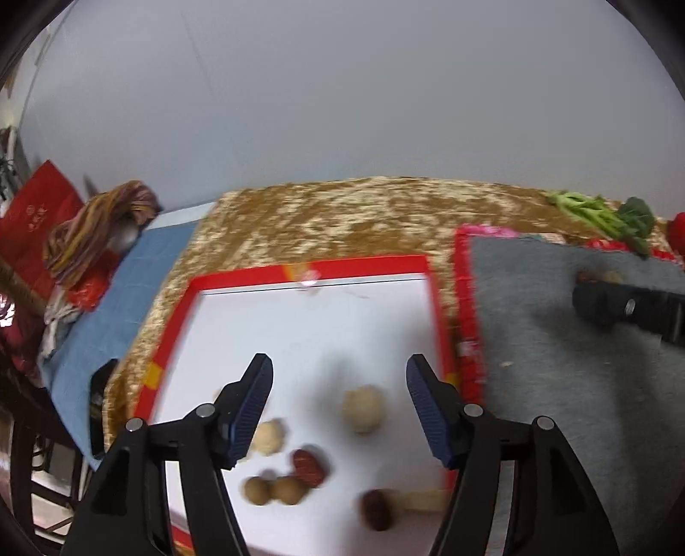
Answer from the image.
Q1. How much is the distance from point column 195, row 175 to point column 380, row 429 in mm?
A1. ~526 millimetres.

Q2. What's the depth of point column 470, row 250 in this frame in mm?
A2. ~239 millimetres.

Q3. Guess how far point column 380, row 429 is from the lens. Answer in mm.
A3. ~165 millimetres.

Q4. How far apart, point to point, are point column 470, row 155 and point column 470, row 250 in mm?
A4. ~175 millimetres.

